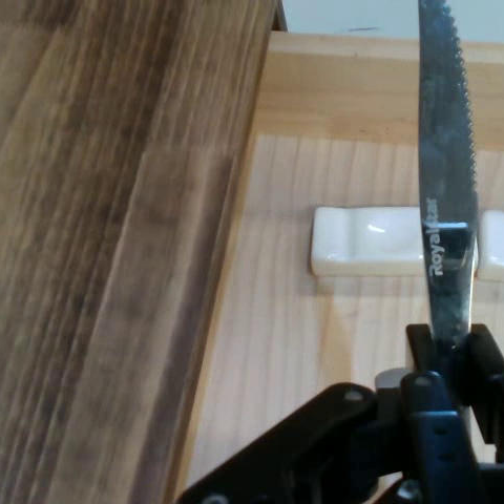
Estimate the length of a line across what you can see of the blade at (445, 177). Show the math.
True size: about 1.3 cm
Endpoints: (420, 178), (474, 177)
Apparent size = sqrt((474 - 420)^2 + (178 - 177)^2) = 54 px
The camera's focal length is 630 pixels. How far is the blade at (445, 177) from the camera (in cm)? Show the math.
Depth = focal length * true size / apparent size = 630 * 1.3 / 54 = 15.2 cm
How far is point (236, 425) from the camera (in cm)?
38.4
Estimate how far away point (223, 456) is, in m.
0.379
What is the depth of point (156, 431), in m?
0.274
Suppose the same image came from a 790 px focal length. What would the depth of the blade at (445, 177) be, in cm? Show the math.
Depth = focal length * true size / apparent size = 790 * 1.3 / 54 = 19.0 cm
